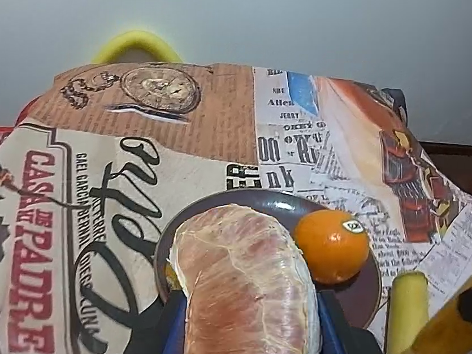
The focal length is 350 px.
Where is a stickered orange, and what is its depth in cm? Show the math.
Location: (333, 242)
Edge pixels: (318, 210), (350, 278)
Size in the image = √((350 - 318)² + (278 - 210)²) = 75 px
Actual size ≈ 6.2 cm
Distance from the camera = focal length × actual size / size in the image = 350 × 6.2 / 75 = 28.9 cm
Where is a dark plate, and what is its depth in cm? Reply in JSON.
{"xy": [359, 296], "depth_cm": 27.9}
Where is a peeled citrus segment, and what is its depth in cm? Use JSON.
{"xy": [252, 324], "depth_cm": 9.7}
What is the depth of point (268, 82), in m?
0.60
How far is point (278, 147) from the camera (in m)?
0.50
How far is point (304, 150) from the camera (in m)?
0.50
